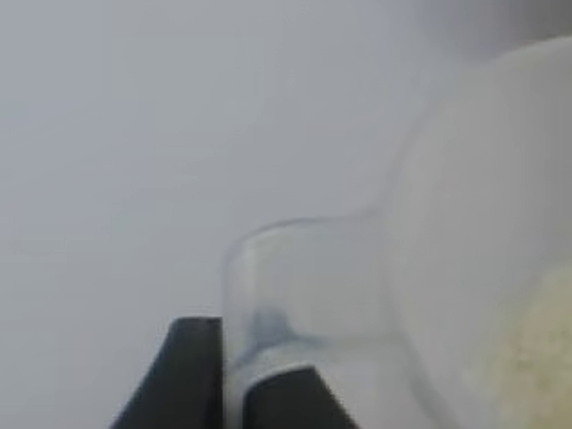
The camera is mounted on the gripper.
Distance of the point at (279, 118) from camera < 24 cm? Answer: no
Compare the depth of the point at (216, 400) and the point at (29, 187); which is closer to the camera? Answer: the point at (216, 400)
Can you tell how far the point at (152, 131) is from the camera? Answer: 46.0 cm
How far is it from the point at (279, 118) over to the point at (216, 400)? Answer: 38.2 cm
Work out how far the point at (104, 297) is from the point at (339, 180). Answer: 13.3 cm
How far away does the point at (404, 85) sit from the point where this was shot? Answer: 49.2 cm
